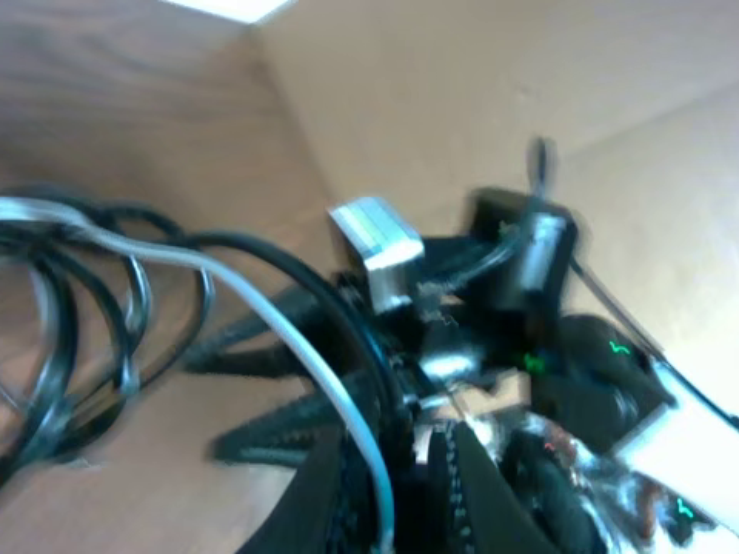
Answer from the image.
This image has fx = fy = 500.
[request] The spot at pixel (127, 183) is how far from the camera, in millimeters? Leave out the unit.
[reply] 480
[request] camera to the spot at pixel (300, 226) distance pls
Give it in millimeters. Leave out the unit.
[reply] 764
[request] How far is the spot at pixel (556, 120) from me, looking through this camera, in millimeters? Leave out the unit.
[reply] 768
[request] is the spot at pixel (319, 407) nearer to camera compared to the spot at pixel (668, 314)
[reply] Yes
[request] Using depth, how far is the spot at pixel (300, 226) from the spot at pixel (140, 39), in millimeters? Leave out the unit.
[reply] 310
